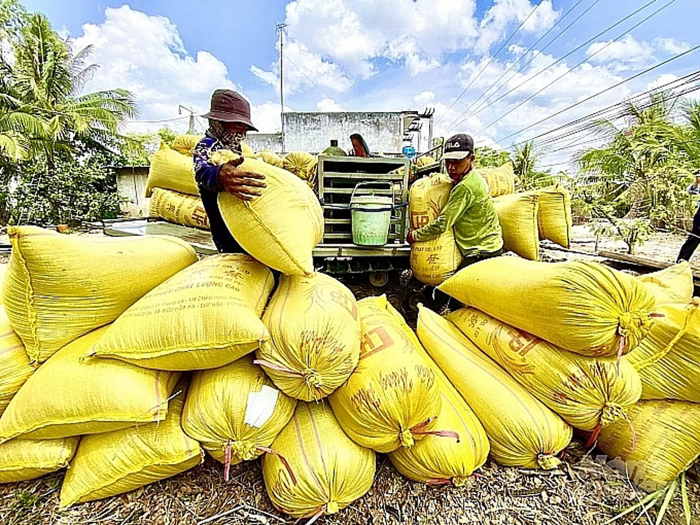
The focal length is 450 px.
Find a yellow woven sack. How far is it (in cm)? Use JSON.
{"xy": [558, 301], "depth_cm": 204.1}
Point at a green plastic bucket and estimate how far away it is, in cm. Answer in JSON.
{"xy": [371, 217], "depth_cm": 333.8}
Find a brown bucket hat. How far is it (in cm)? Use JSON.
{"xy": [230, 108], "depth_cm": 249.4}
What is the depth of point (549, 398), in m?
2.14
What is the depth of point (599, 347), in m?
1.99
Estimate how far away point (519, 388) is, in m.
2.23
